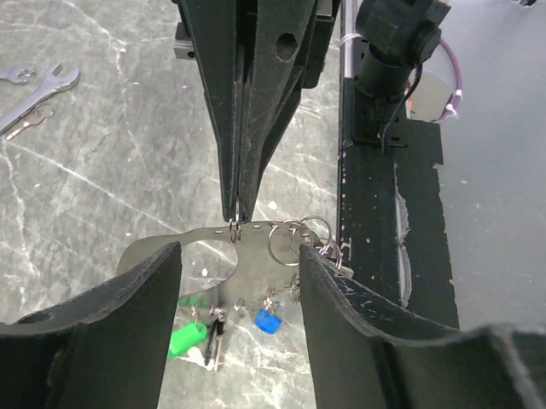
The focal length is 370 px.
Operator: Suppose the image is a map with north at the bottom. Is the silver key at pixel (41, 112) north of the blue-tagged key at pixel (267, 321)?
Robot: no
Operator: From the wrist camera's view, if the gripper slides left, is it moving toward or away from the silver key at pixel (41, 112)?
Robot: toward
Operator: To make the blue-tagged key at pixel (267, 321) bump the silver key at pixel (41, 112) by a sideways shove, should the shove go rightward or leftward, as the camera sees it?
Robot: leftward
